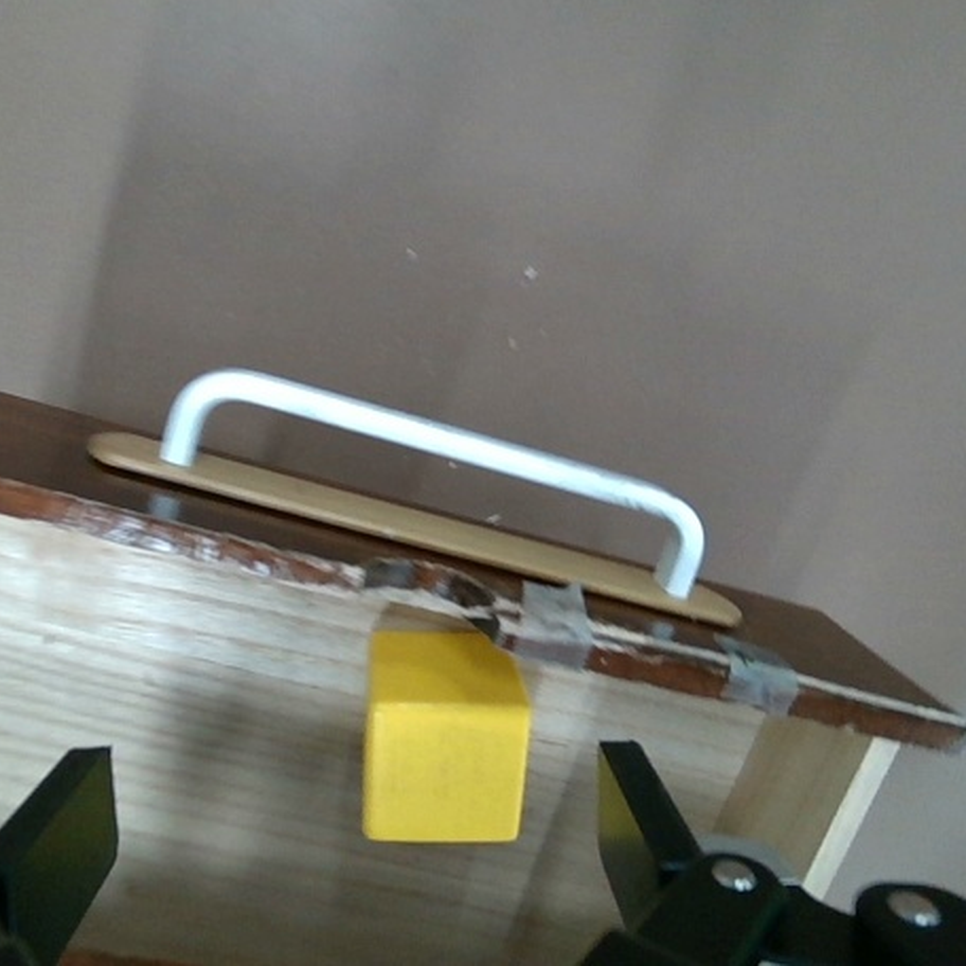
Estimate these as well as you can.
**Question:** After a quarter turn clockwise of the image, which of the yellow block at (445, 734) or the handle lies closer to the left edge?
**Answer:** the yellow block

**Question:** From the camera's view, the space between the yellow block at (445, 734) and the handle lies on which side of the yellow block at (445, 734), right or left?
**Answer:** left

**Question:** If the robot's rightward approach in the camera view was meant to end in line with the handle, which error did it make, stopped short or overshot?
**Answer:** overshot

